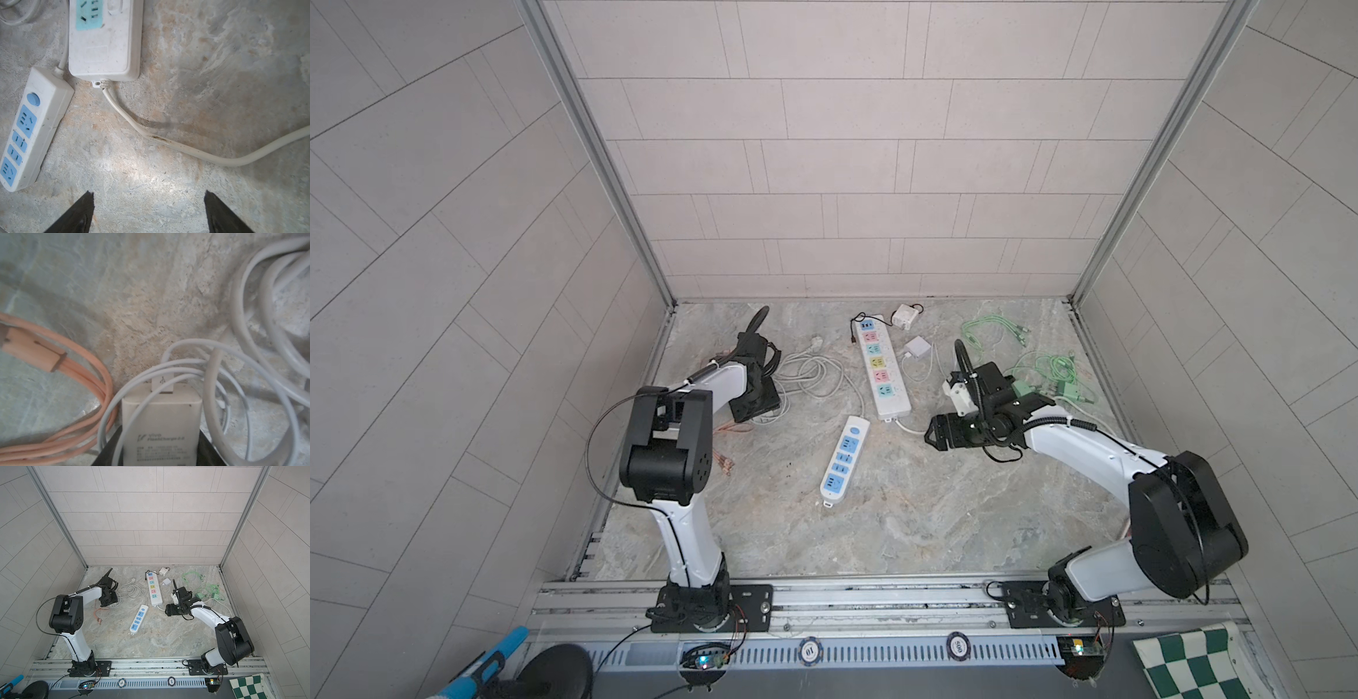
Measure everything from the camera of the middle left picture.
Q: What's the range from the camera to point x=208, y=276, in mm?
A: Approximately 84 millimetres.
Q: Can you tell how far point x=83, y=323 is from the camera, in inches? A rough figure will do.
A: Approximately 3 inches.
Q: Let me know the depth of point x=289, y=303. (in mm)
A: Approximately 89 millimetres.
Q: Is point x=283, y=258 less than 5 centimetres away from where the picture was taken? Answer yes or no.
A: No.
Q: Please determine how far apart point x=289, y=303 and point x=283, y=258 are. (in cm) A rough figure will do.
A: Approximately 3 centimetres.
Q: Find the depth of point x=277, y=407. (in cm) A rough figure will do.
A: Approximately 10 centimetres.
